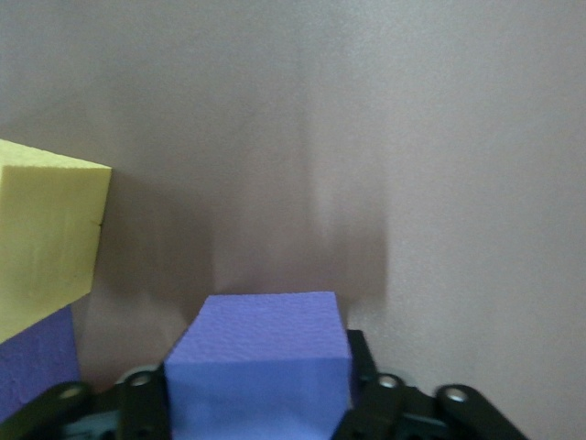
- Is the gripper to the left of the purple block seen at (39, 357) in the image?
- Nope.
